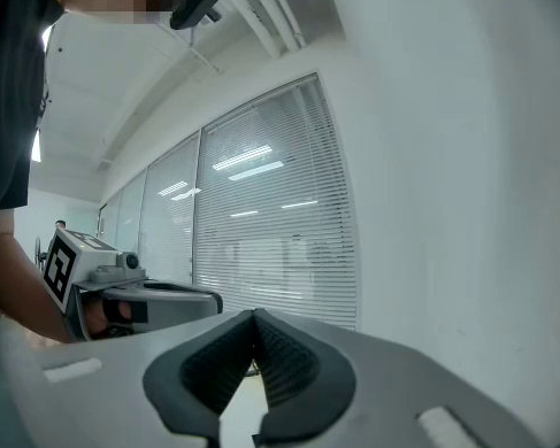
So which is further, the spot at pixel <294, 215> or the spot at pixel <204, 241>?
the spot at pixel <204, 241>

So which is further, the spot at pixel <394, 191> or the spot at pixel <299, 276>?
the spot at pixel <299, 276>

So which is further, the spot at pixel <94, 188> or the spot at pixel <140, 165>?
the spot at pixel <94, 188>

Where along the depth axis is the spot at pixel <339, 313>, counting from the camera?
30.6 inches

